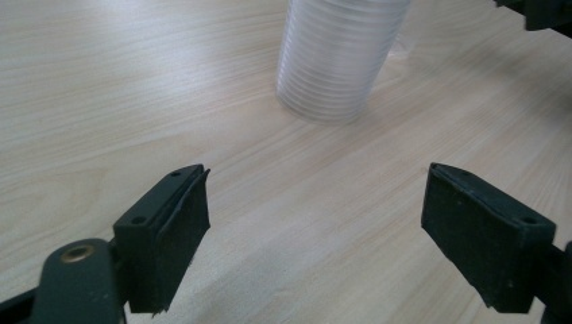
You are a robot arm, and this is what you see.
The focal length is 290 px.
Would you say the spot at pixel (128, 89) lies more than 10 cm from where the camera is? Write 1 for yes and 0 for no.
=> 1
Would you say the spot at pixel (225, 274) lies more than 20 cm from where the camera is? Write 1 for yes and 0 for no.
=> 0
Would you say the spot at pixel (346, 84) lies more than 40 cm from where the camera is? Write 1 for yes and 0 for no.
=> 0
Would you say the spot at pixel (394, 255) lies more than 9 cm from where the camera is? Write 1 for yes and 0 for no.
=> 1
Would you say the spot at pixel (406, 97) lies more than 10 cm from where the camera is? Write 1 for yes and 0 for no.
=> 1
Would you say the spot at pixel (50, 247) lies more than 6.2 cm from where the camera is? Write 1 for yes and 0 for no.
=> 1
